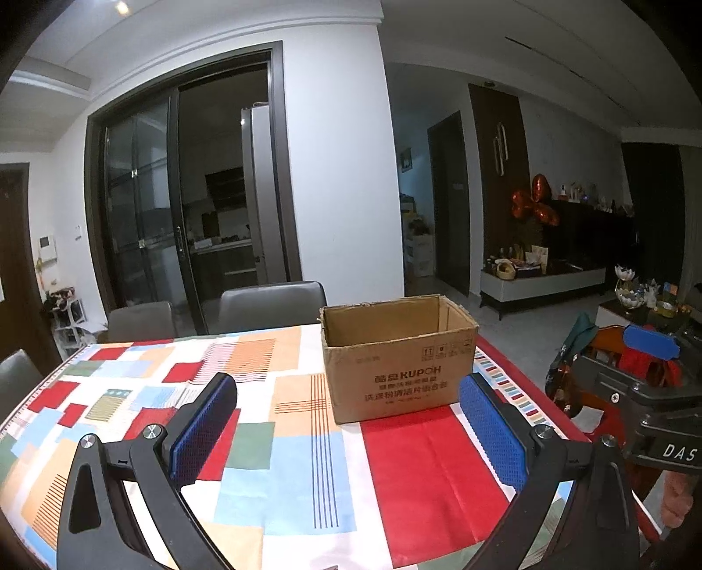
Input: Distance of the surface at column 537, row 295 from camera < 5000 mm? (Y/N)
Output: Y
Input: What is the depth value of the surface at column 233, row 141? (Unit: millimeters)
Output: The camera is 2995 mm from the surface at column 233, row 141.
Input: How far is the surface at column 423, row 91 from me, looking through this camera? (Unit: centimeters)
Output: Depth: 244.1 cm.
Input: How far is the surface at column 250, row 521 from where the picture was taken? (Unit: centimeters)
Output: That's 23.6 cm.
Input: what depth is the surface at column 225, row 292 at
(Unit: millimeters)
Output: It's 864 mm away.
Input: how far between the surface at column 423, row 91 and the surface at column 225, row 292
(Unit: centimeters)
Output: It comes to 320.8 cm.
